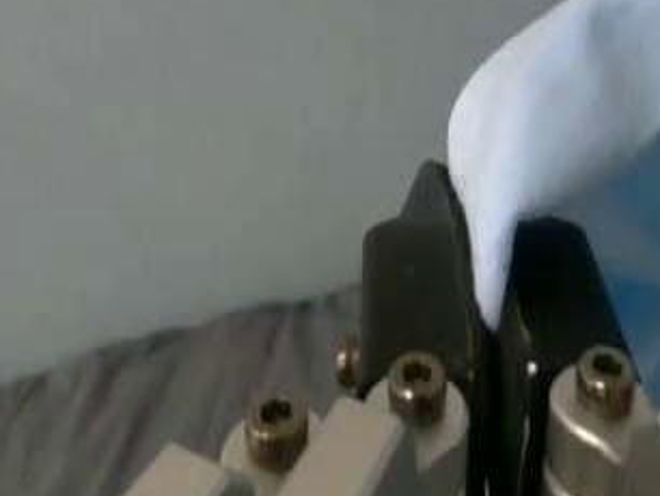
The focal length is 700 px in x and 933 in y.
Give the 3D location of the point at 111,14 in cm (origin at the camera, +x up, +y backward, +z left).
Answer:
(11.1, -45.2, 13.7)

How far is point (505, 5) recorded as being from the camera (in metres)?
0.41

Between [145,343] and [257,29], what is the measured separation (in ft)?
1.00

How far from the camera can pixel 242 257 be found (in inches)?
23.13

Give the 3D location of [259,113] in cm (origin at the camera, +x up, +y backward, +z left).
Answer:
(7.1, -49.0, 4.7)

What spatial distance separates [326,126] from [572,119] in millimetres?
386

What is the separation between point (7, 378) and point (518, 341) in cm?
73.4

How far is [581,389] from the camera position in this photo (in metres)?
0.09

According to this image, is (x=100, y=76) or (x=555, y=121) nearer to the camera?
(x=555, y=121)

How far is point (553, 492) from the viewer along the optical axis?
0.09 m

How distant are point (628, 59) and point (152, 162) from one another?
45.6 centimetres

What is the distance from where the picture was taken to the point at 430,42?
0.43m

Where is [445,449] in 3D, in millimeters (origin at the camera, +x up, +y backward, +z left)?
(-19, -90, -15)

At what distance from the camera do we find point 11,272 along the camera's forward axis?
25.13 inches

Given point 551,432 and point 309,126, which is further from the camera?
point 309,126

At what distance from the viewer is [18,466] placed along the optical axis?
632 mm

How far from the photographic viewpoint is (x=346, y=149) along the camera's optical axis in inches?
19.77

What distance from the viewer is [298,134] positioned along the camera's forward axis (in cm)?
49.8

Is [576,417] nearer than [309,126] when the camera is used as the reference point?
Yes

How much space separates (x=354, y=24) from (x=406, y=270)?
1.113ft

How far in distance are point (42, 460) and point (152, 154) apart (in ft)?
0.78
